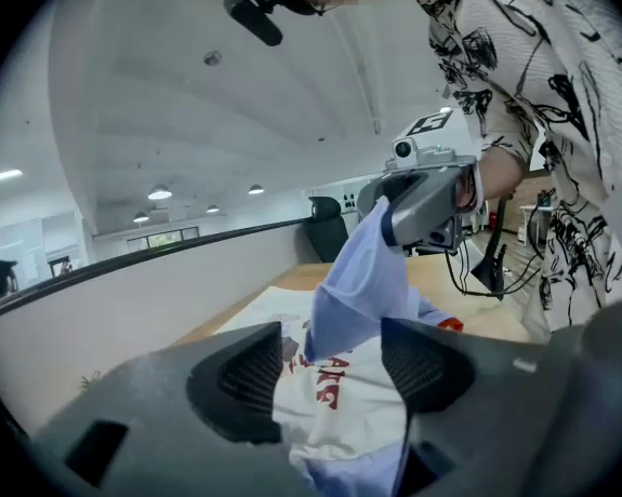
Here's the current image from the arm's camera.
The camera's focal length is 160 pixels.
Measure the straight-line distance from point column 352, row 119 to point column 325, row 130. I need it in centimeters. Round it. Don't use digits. eighty-three centimetres
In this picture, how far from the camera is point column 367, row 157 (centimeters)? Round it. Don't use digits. four hundred sixty centimetres
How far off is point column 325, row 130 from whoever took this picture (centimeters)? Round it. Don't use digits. four hundred five centimetres
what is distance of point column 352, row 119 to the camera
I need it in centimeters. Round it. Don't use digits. three hundred sixty-one centimetres
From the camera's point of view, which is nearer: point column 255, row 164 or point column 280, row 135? point column 280, row 135
